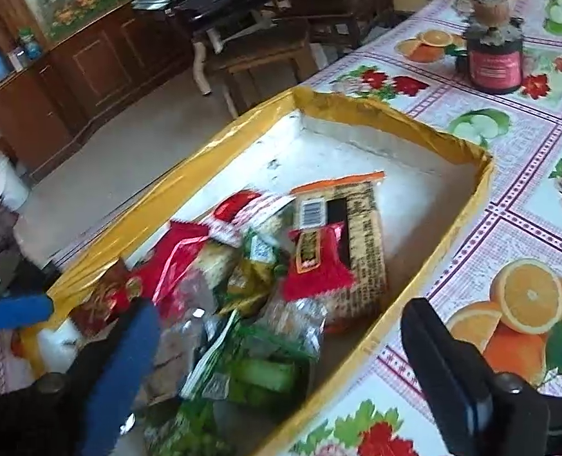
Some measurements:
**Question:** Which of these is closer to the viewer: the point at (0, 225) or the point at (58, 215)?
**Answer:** the point at (0, 225)

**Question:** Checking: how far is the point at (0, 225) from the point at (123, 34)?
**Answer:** 2.52 meters

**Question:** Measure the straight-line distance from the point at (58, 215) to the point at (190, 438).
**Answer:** 2.16 meters

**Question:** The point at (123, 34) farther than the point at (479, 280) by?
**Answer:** 2.20 meters

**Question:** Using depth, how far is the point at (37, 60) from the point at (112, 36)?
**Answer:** 0.57 meters

